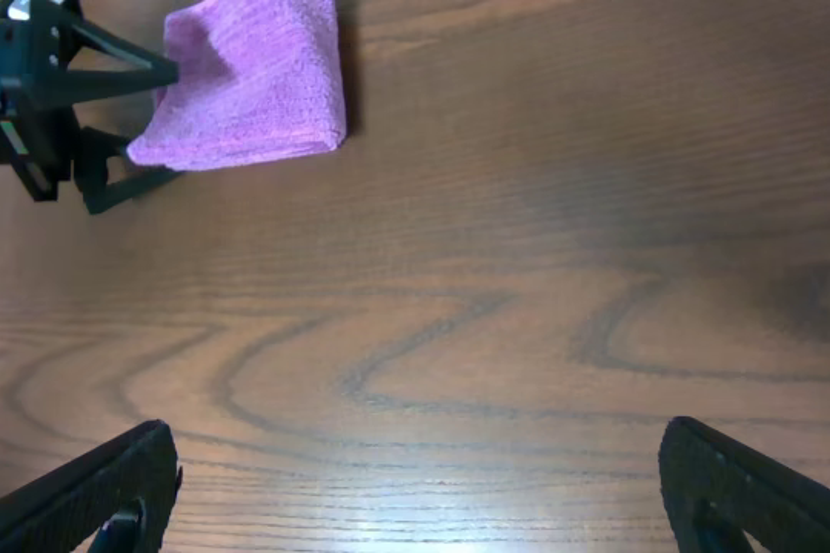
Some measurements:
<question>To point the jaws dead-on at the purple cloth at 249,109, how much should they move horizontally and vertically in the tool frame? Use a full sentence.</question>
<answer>The gripper is lined up with the purple cloth at 249,109 once it moves 10.7 cm to the left and 3.4 cm up.</answer>
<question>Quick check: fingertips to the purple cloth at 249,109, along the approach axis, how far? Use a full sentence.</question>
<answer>The remaining forward travel before the fingers are even with the purple cloth at 249,109 is 26.9 cm.</answer>
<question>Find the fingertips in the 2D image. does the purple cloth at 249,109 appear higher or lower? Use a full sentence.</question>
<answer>The purple cloth at 249,109 is higher in the 2D image.</answer>
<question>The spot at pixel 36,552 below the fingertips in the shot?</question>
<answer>Yes.</answer>
